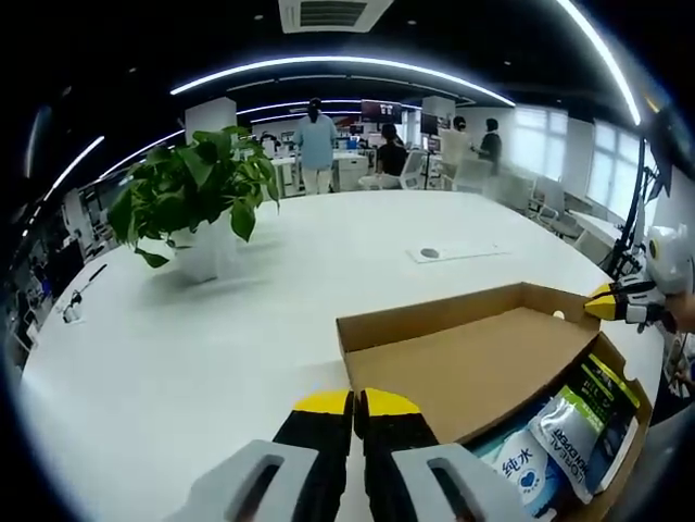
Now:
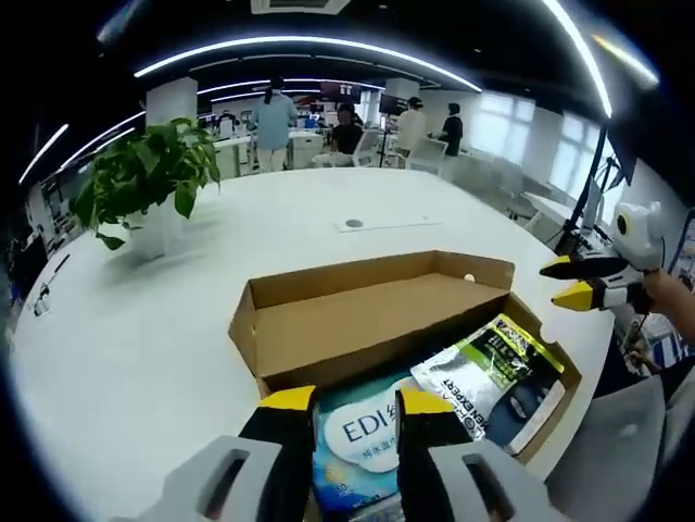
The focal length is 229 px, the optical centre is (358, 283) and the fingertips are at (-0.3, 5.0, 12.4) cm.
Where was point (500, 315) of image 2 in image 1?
[590, 356]
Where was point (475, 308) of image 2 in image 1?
[577, 354]
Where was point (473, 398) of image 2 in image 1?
[577, 445]
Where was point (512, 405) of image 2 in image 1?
[604, 446]
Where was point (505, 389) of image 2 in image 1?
[599, 432]
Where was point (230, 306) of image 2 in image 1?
[313, 346]
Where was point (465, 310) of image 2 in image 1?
[571, 358]
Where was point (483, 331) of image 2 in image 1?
[579, 374]
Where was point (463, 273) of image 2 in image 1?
[552, 309]
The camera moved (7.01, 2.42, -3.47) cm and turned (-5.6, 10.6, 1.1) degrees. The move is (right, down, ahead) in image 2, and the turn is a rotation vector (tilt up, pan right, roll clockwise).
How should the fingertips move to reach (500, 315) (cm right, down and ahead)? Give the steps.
Same point in image 1: (590, 356)
Lens distortion: too large to triangulate
Estimated depth ~ 24.9 cm
Right of the camera ~ 18.0 cm
Down from the camera ~ 4.0 cm
From the fingertips = (right, down, depth) - fingertips = (18.0, 4.0, 24.9) - (-0.3, 5.0, 12.4) = (18.3, -1.0, 12.5) cm
Between the fingers? no
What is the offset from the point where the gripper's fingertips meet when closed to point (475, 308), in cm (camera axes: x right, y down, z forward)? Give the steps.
Same point in image 1: (577, 354)
Lens distortion: too large to triangulate
Estimated depth ~ 21.9 cm
Right of the camera ~ 12.3 cm
Down from the camera ~ 2.6 cm
From the fingertips = (right, down, depth) - fingertips = (12.3, 2.6, 21.9) - (-0.3, 5.0, 12.4) = (12.6, -2.4, 9.5) cm
Between the fingers? no
